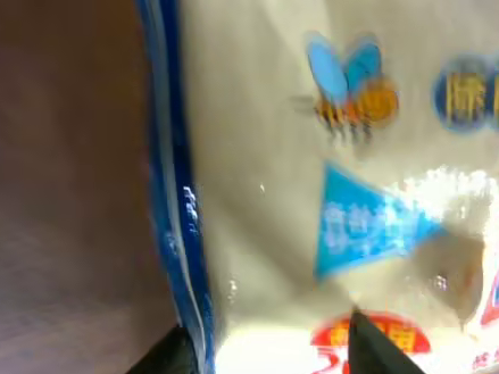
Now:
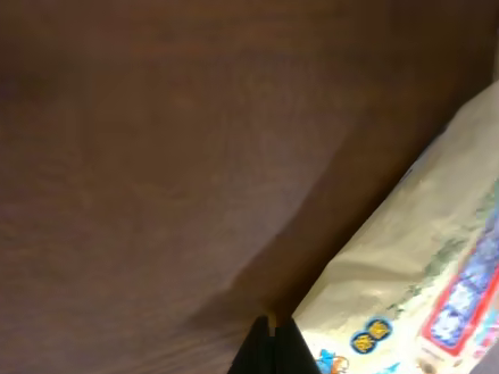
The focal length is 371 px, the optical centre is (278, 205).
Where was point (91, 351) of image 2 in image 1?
[23, 319]
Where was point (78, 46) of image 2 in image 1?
out of view
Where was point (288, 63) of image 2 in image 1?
out of view
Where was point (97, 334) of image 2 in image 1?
[32, 290]
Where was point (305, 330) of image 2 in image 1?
[389, 294]
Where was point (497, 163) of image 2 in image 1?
out of view
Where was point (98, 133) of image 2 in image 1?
out of view
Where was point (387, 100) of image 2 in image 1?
out of view
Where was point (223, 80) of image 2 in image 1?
out of view
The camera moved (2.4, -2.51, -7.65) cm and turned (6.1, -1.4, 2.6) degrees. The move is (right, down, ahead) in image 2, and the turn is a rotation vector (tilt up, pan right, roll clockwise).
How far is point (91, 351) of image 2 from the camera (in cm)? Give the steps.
Match in image 1: (23, 319)
Lens distortion: small
Without the rotation = (23, 319) rotated by (-6.1, 1.4, -2.6) degrees = (32, 373)
Disparity in x = 32 - 91 = -59 px
Pixels from centre = 32 - 278 = -246 px
Depth = (focal length · move right - pixels from centre · move ahead) / disparity = (371 · 2.4 - (-246) · (-7.65)) / (-59) = (890.4 - 1881.9) / (-59) = -991.5 / (-59) = 16.8 cm
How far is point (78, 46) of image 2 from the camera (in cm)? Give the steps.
Match in image 1: out of view, so can't triangulate
Estimated depth ≈ 14.3 cm
